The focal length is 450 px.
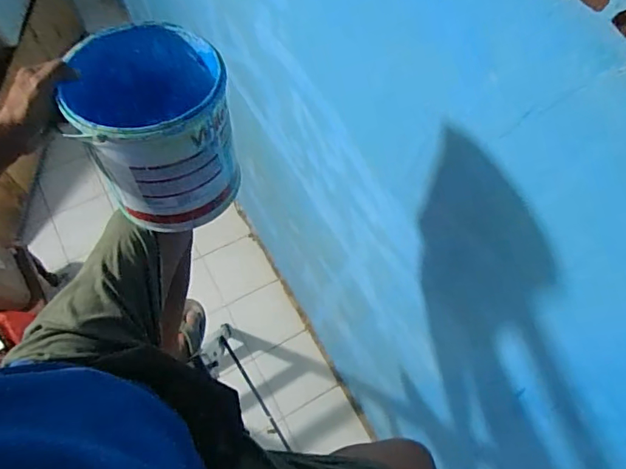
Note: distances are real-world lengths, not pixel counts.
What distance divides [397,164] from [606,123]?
479mm

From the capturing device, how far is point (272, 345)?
7.789ft

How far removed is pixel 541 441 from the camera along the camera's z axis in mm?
901

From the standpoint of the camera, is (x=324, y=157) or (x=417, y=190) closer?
(x=417, y=190)

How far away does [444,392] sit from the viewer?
126.4cm

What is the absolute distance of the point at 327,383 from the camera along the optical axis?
2.278 meters

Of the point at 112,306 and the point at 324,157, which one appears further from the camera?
the point at 324,157

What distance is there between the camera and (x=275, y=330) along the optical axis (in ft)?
7.894

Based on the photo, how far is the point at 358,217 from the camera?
3.961 feet

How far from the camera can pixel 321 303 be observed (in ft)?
7.294

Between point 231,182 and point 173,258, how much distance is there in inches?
8.85

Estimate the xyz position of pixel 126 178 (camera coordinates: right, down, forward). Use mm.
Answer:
(-218, -65, 529)

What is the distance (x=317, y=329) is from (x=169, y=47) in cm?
188.4

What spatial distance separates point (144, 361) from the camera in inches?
22.28

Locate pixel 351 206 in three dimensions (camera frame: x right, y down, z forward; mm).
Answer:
(103, -74, 1217)

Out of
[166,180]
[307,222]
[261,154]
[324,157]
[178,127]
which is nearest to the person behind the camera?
[178,127]

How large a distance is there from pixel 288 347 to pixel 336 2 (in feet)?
5.501

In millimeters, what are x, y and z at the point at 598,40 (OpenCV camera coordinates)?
(285, -193, 453)

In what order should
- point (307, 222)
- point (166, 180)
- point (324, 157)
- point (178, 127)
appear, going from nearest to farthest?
point (178, 127), point (166, 180), point (324, 157), point (307, 222)

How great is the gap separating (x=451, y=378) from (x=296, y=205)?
1.051 meters

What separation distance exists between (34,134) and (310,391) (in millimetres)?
2015

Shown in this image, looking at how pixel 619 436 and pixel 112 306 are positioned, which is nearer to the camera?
pixel 112 306

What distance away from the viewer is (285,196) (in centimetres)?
196.9
